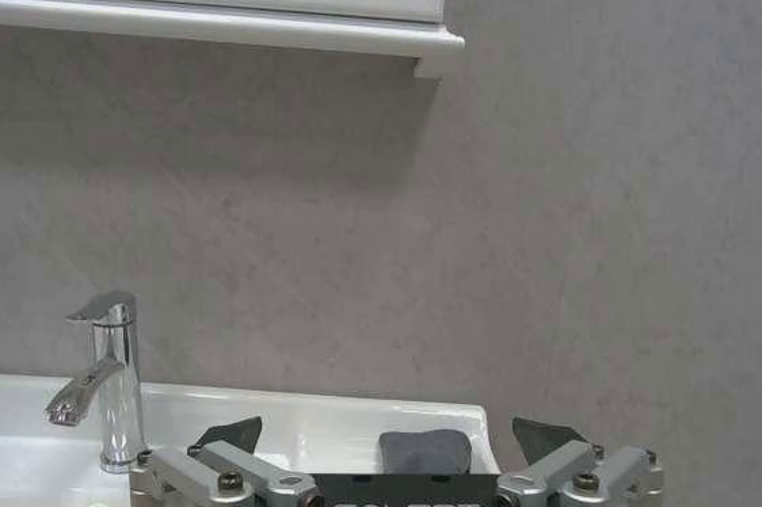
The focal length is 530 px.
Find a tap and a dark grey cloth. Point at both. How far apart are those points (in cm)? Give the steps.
Tap: at (111, 380), depth ≈ 53.4 cm
Dark grey cloth: at (442, 450), depth ≈ 54.7 cm
Gap across the image ≈ 34.5 cm
Depth gap = 54.7 - 53.4 = 1.3 cm
Distance = √(gap across the image² + depth gap²) = √(34.5² + 1.3²) = 34.5 cm
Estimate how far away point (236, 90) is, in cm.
55.5
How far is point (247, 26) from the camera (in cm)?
43.9
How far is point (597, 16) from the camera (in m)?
0.54
